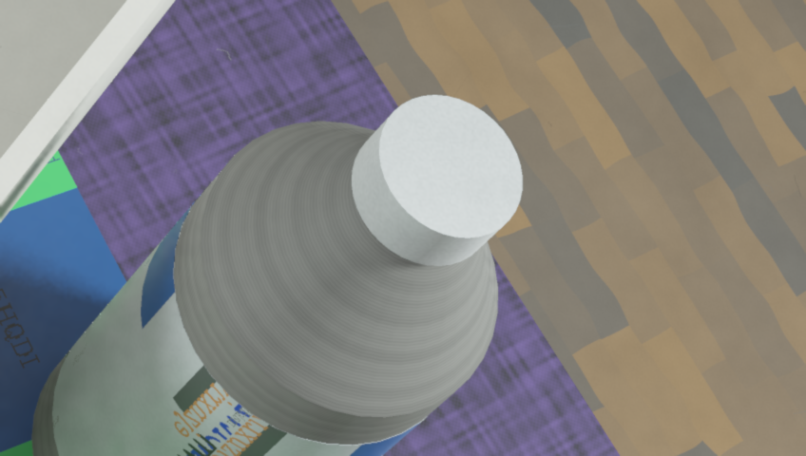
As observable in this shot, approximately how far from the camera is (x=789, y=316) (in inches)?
62.61

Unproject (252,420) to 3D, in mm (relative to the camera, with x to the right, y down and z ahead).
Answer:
(-30, 39, 598)

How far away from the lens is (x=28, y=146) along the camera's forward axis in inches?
22.37

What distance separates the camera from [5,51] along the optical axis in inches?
28.12

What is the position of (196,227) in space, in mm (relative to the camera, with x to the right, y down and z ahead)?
(-41, 0, 595)

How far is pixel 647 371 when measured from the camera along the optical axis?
1.536 metres

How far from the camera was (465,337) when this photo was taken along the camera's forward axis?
1.948 ft

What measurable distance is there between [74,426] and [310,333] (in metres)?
0.093

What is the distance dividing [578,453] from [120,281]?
0.123 meters

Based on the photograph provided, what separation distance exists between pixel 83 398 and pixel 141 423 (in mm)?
27

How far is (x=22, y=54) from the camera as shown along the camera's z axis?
2.349 feet

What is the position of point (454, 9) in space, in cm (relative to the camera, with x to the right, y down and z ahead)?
(2.7, -11.6, 158.3)

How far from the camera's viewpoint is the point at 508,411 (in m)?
0.735

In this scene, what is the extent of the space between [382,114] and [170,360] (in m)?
0.166

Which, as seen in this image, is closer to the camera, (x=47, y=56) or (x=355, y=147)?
(x=355, y=147)

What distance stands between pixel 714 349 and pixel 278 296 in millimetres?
1000

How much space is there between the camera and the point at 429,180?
0.561 metres

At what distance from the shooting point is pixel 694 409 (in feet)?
5.046

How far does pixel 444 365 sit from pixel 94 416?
3.55 inches

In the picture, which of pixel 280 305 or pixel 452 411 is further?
pixel 452 411
